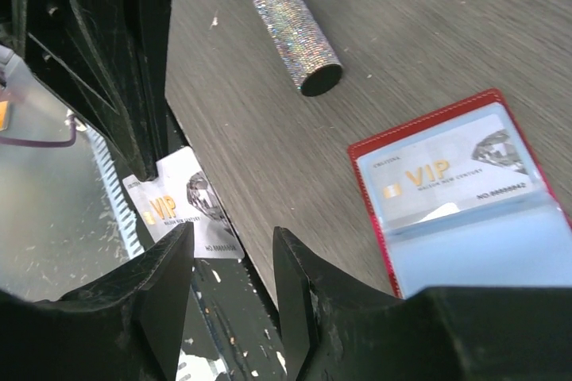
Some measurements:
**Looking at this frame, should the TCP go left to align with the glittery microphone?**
no

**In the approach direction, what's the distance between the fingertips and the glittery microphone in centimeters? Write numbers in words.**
eighteen centimetres

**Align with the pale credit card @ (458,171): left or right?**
right

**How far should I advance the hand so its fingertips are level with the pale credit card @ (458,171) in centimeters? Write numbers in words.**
seven centimetres

